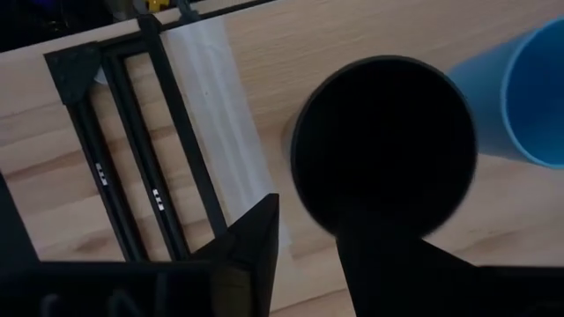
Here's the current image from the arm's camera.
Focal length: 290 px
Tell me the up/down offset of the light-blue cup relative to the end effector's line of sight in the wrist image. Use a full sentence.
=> To line the gripper up with the light-blue cup in its own frame, it must move 53 mm up.
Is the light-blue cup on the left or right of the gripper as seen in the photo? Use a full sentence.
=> To center on the light-blue cup, the arm must translate right.
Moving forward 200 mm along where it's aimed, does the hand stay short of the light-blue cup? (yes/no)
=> No
